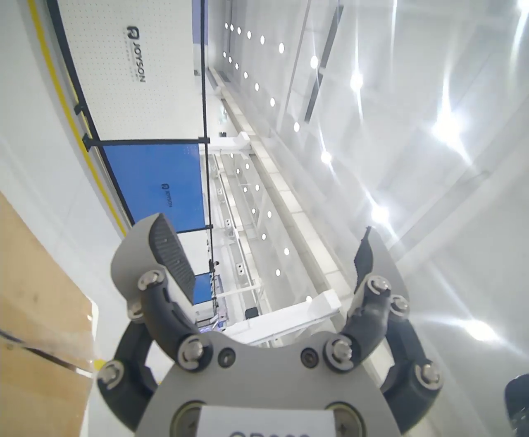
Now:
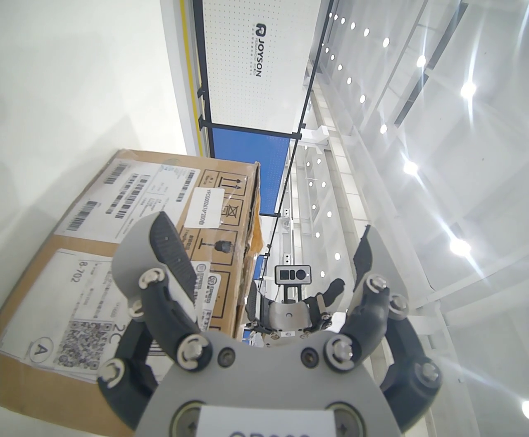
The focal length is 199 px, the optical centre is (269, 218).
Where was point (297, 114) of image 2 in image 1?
[198, 118]
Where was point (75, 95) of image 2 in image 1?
out of view
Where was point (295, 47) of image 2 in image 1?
[178, 49]
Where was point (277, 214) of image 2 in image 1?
[214, 226]
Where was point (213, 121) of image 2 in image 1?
[102, 138]
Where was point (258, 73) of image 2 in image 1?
[141, 79]
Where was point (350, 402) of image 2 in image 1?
on the gripper
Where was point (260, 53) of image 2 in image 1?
[138, 57]
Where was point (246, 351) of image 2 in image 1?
on the gripper
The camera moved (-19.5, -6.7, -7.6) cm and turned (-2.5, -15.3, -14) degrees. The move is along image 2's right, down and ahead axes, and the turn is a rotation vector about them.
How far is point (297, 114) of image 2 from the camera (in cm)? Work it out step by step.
Match in image 1: (198, 118)
Lens distortion: small
Corrected for the turn = (198, 118) rotated by (2.5, 15.3, 14) degrees = (279, 104)
Shift in x = 279 - 297 = -18 px
Pixels from centre = 279 - 269 = 10 px
Depth = (focal length * move right - pixels from centre * move ahead) / shift = (199 * (-19.5) - 10 * (-7.6)) / (-18) = (-3880.5 - (-76)) / (-18) = -3804.5 / (-18) = 211.4 cm
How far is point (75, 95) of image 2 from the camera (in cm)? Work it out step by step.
Match in image 1: out of view, so can't triangulate
Depth ~ 15.9 cm
